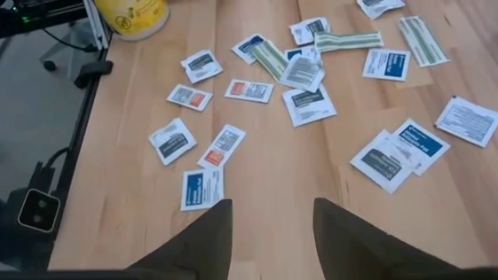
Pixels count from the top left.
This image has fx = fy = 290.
The range from the camera to the white packet at (x=203, y=182) is 33.5 cm.
For the white packet at (x=203, y=182), the width is 4.9 cm.
